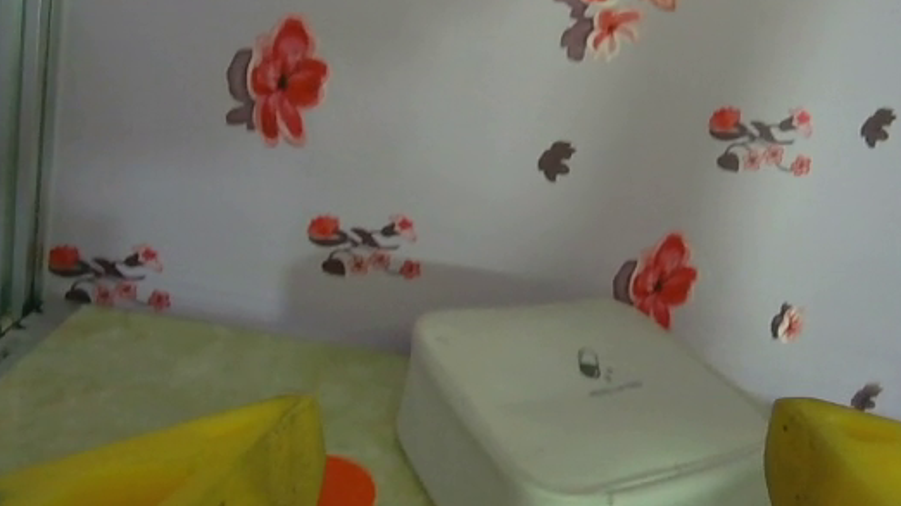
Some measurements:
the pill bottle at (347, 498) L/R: Left
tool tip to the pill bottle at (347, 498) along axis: 14.5 cm
